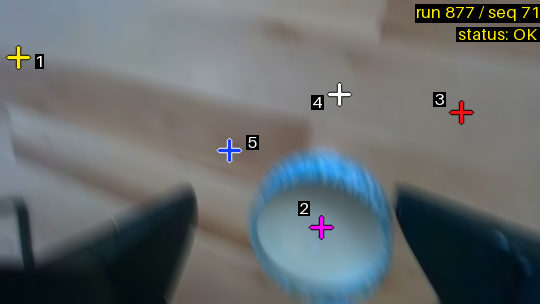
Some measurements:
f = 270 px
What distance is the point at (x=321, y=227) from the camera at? About 11.0 cm from the camera.
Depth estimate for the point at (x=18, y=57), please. 19.2 cm or so.
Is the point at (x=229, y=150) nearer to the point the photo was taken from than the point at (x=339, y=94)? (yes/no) No
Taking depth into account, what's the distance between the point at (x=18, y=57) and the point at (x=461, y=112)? I get 28.0 cm.
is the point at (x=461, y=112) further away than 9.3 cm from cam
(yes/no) Yes
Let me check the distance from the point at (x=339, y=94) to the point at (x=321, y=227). Around 6.4 cm, point to point.
